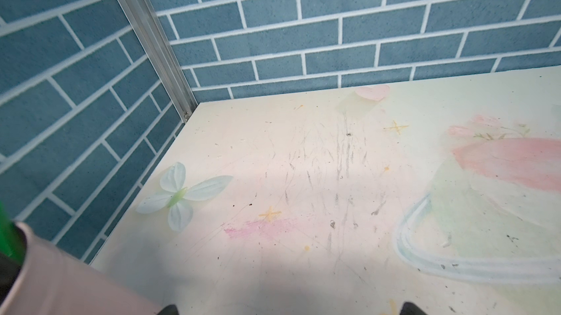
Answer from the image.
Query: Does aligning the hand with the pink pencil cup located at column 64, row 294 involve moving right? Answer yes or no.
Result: no
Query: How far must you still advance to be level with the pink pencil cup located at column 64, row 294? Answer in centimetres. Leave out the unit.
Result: 0.8
